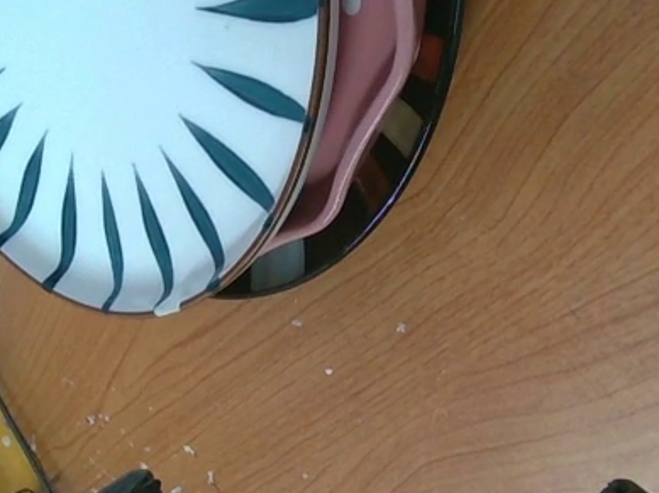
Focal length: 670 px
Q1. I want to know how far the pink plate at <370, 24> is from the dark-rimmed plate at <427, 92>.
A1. ~0.024 m

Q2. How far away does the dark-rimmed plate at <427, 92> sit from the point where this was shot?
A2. ~0.176 m

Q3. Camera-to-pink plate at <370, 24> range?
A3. ~0.166 m

